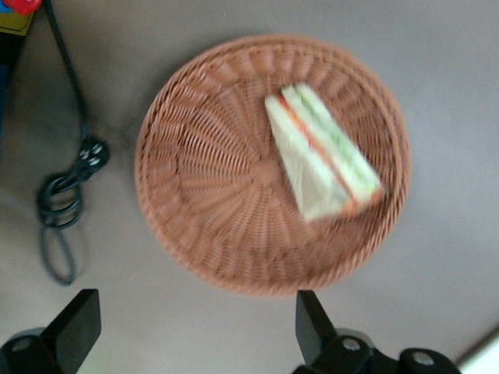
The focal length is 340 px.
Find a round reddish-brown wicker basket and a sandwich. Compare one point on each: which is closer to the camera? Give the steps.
Round reddish-brown wicker basket: at (216, 199), depth: about 41.4 cm
Sandwich: at (333, 178), depth: about 28.8 cm
Comparison: 28.8 < 41.4
Answer: sandwich
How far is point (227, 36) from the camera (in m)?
0.367
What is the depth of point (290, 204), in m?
0.406
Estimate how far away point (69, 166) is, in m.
0.430
